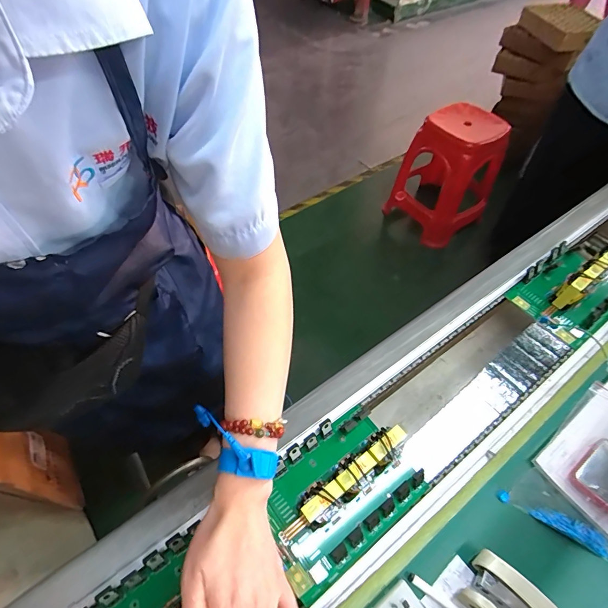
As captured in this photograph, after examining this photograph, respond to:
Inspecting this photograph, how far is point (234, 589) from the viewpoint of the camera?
0.869 ft

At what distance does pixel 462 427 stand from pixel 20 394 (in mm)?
572

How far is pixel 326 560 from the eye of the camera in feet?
1.18

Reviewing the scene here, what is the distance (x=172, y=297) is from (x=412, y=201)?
5.023 ft

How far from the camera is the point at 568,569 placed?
362 mm

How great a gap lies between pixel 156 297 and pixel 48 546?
0.67 m

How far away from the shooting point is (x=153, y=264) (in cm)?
39.9

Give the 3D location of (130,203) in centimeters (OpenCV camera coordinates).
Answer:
(-13.4, -7.7, 28.7)

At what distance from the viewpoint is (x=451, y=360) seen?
2.035 ft

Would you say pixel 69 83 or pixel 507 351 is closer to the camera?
pixel 69 83

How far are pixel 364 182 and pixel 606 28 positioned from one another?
3.769ft

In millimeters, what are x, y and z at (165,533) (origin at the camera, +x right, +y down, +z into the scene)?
(-141, 234, 361)

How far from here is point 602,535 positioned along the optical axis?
364mm

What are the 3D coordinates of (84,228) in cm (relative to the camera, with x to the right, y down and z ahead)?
(-14.5, -4.9, 24.4)

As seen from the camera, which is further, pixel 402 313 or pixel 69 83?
pixel 402 313

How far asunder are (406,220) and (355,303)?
1.589ft

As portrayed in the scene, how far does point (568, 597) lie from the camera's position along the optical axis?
1.152 feet

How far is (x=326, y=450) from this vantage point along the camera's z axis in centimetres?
42.7

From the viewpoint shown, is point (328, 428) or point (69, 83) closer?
point (69, 83)

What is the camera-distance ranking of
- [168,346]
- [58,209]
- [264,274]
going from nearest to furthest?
[58,209]
[264,274]
[168,346]

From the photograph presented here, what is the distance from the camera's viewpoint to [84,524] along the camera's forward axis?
3.003 ft

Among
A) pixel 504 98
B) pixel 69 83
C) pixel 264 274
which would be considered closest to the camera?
pixel 69 83

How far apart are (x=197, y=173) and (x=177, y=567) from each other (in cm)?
37.3
